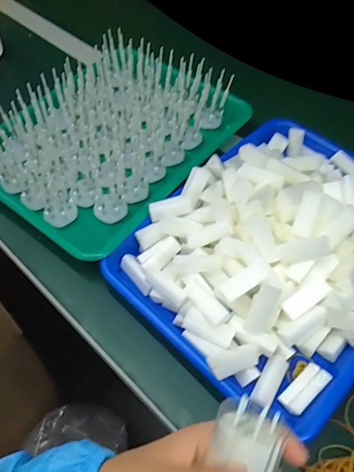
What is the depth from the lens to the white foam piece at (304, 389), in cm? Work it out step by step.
Opposite edges: (323, 369), (286, 410)
Physical size parallel to the image plane ≈ 4.8 cm
Size in pixels = √((323 − 286)² + (410 − 369)²) = 55 px
Focal length ≈ 380 px
Distance = focal length × physical size ÷ size in pixels = 380 × 4.8 ÷ 55 = 33.2 cm
